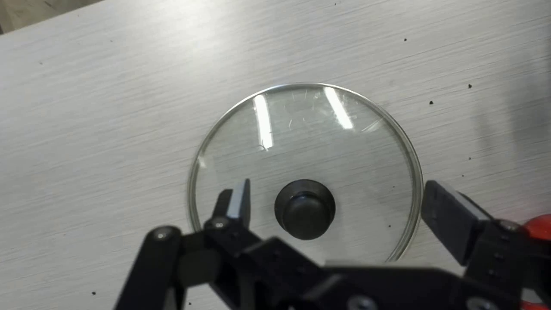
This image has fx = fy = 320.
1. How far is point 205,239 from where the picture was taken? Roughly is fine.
~4in
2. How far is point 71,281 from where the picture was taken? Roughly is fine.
~15in
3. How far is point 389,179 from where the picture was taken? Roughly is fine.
~13in
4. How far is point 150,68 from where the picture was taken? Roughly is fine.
~13in
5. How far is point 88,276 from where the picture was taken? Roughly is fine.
~15in
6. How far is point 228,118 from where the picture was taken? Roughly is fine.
~13in
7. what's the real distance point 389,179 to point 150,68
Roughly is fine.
~11in
